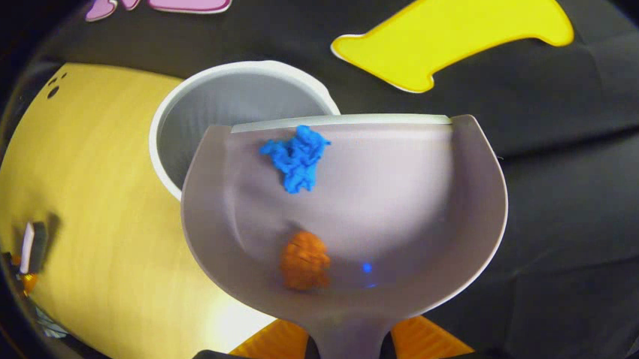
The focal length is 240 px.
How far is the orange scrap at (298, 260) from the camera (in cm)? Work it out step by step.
True size ≈ 3.3 cm
Edges: (280, 260), (330, 260)
Apparent size = 330 - 280 = 50 px
Distance = focal length · true size / apparent size = 240 · 3.3 / 50 = 15.8 cm
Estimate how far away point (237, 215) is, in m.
0.161
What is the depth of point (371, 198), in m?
0.166
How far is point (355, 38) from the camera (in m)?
0.242
